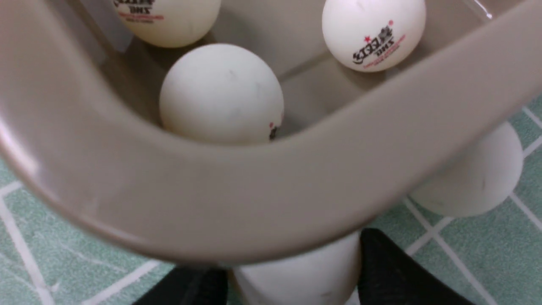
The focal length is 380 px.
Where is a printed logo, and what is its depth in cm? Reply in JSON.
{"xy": [381, 47], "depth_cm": 14.4}
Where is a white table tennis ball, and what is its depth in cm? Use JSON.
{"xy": [371, 28], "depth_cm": 14.0}
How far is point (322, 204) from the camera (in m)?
0.05
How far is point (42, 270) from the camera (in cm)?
12.1
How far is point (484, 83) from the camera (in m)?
0.06
